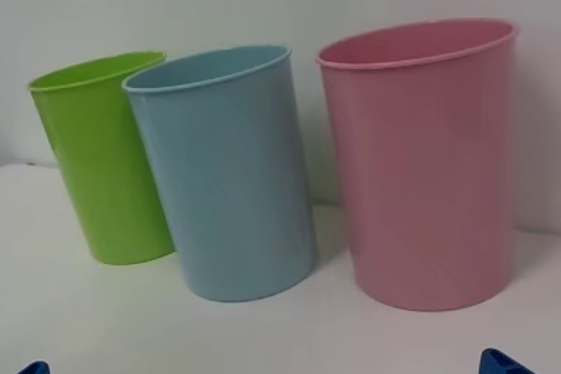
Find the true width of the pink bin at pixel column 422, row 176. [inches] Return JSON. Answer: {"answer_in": 6}
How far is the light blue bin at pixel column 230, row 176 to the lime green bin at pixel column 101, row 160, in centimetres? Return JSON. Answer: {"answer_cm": 19}
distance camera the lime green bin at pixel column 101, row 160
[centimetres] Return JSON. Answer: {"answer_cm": 64}
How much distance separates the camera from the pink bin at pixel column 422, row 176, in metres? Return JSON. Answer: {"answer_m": 0.46}
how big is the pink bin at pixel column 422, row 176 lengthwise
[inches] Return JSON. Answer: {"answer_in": 11}
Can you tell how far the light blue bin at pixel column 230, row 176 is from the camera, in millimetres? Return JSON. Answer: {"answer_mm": 523}
